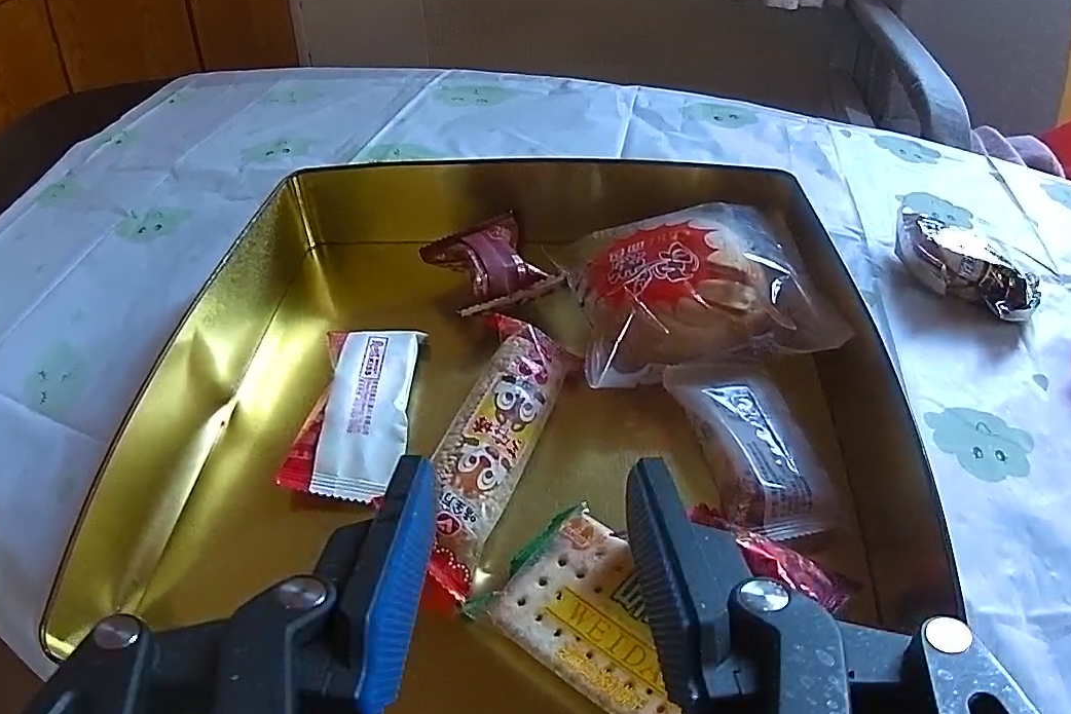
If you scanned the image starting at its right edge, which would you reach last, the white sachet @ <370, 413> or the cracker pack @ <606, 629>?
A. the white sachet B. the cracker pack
A
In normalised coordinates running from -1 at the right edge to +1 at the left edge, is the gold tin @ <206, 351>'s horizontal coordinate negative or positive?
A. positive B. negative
A
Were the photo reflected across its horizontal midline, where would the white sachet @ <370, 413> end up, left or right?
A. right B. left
B
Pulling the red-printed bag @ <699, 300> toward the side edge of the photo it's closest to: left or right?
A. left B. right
B
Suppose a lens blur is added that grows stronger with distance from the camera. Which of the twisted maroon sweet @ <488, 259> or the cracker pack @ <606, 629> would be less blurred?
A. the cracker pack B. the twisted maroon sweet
A
